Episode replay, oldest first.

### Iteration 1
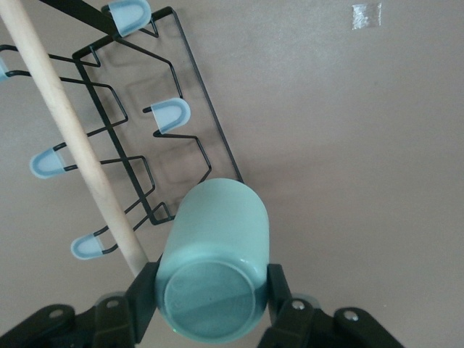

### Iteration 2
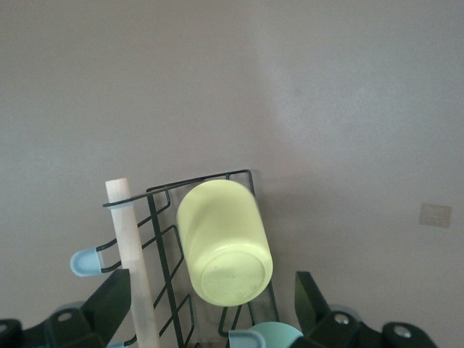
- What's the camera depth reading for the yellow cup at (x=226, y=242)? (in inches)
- 7.0 in
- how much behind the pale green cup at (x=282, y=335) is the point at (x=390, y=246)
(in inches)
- 2.7 in
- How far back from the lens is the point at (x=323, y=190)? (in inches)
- 12.5 in
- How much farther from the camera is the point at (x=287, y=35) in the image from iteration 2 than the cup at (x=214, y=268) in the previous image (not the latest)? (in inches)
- 7.3 in
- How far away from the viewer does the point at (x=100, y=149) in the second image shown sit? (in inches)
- 14.2 in
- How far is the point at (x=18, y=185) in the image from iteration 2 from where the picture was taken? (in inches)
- 15.2 in
